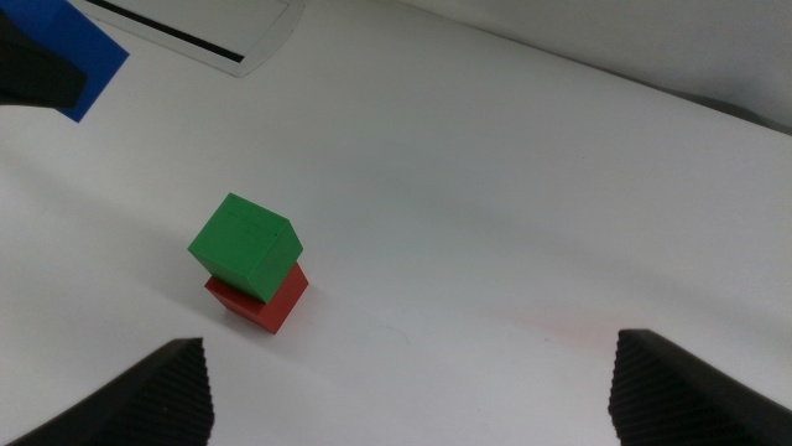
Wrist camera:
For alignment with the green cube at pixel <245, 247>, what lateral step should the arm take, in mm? 109 millimeters to the left
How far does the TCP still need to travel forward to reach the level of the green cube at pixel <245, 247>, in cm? 25.1 centimeters
